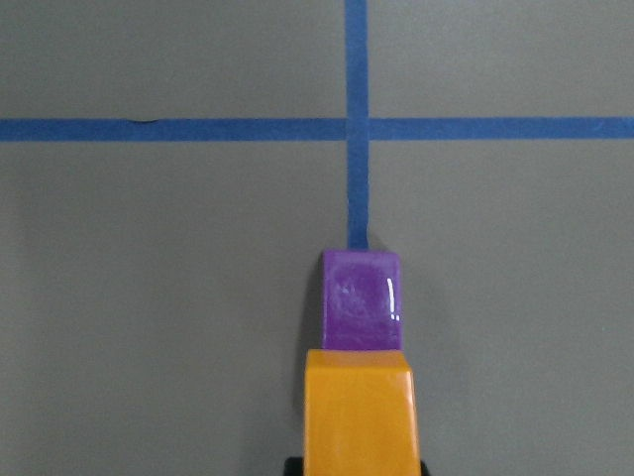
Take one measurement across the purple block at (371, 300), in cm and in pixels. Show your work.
Real span: about 3.3 cm
Endpoints: (323, 300), (400, 300)
Apparent span = 400 - 323 = 77 px
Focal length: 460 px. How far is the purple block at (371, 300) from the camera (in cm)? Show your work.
Distance = focal length * real span / apparent span = 460 * 3.3 / 77 = 19.7 cm
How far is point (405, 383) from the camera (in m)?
0.14
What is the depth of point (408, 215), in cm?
21.0
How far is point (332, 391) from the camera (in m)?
0.14
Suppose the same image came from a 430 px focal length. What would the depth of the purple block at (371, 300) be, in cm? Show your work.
Distance = focal length * real span / apparent span = 430 * 3.3 / 77 = 18.4 cm
